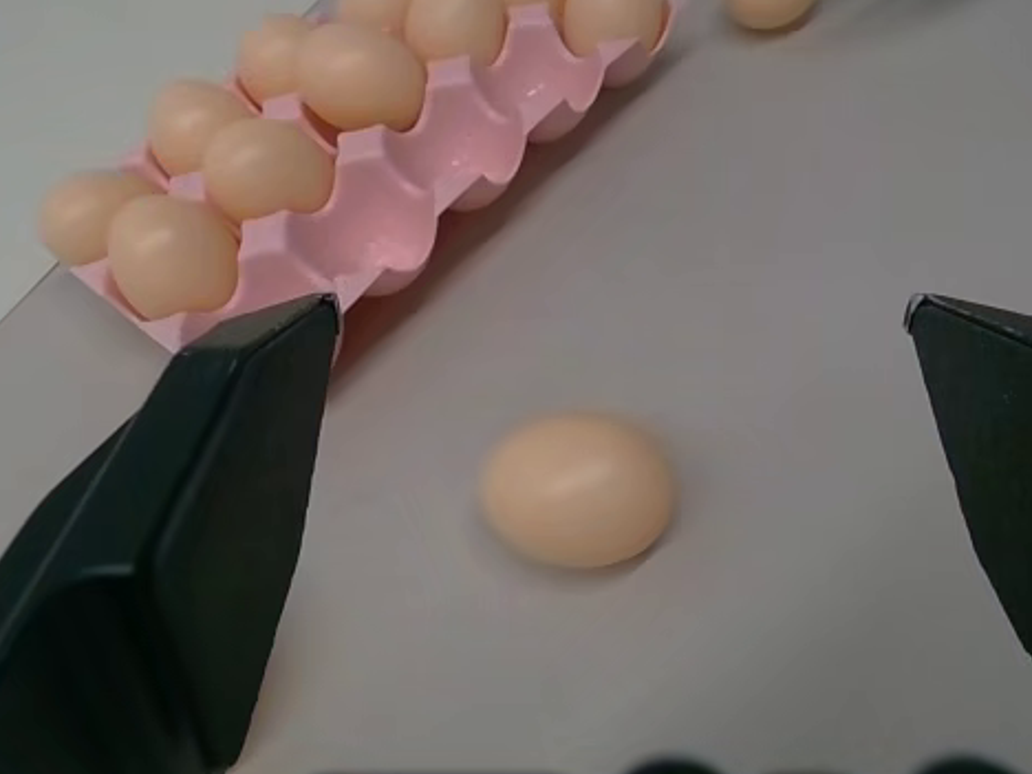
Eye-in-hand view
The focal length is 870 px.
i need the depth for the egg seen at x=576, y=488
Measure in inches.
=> 8.2 inches
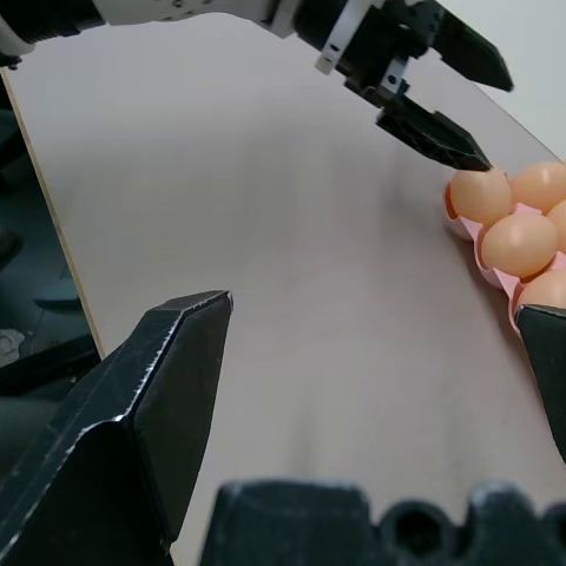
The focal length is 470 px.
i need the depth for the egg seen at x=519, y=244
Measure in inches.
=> 11.0 inches
